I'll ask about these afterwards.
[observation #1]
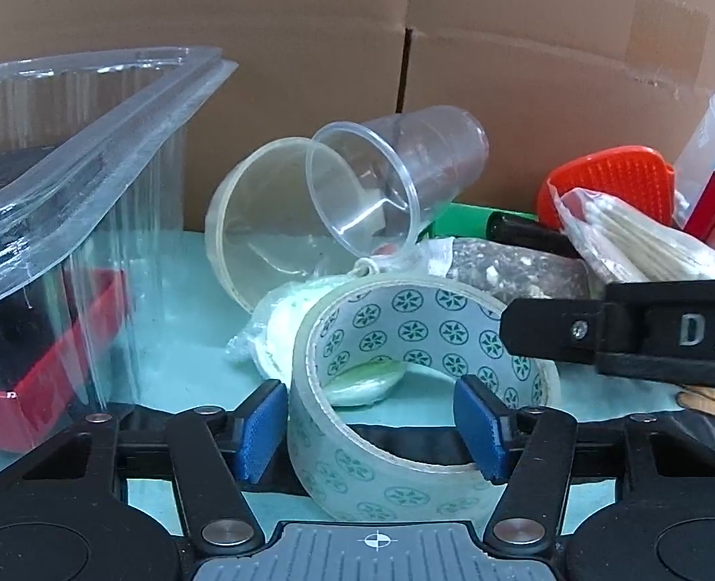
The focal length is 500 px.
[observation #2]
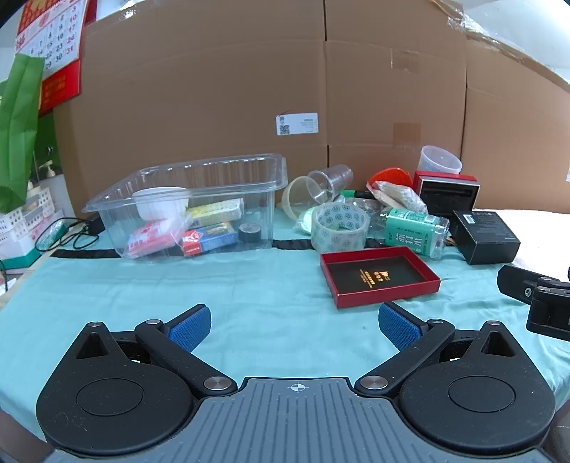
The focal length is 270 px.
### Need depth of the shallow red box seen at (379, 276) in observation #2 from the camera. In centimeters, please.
Approx. 34.4 centimetres

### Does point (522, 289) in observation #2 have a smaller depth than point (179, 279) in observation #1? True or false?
True

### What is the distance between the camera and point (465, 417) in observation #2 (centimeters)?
Approx. 4.1 centimetres

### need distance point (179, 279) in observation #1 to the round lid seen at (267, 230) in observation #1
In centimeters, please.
Approx. 6.3 centimetres

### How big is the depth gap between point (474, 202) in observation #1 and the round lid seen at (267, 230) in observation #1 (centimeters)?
Approx. 7.3 centimetres

